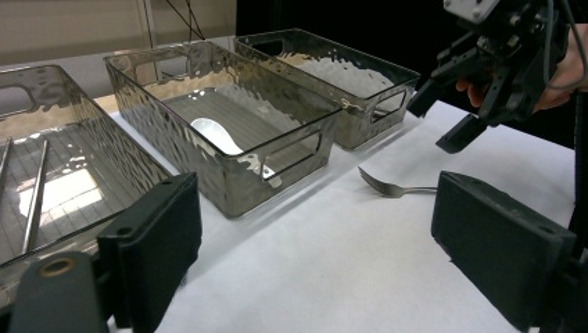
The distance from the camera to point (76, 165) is 320 millimeters.
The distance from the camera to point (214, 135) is 356 millimeters.
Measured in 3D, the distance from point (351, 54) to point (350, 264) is 372 millimeters.
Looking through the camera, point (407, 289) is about 248 millimeters away.
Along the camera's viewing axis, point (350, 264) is 262 millimeters out.
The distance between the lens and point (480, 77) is 307 millimeters.
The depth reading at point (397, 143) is 430 millimeters.
